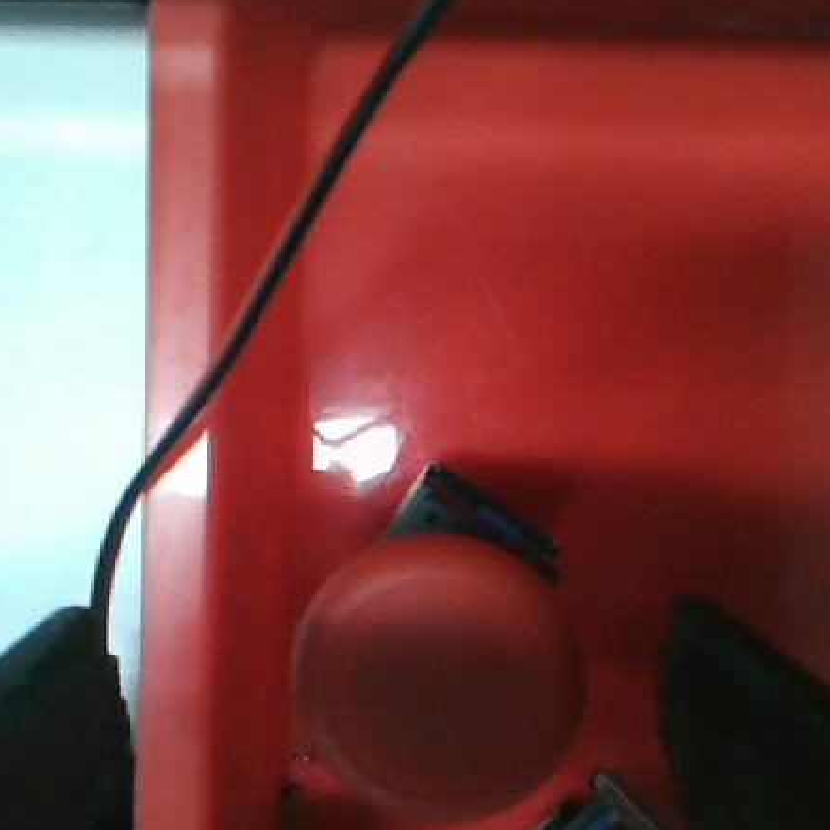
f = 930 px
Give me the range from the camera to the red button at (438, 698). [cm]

Somewhere near 11.8 cm.

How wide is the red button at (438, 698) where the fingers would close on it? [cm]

3.7 cm, roughly.

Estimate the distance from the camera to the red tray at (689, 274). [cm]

The depth is 18.8 cm.

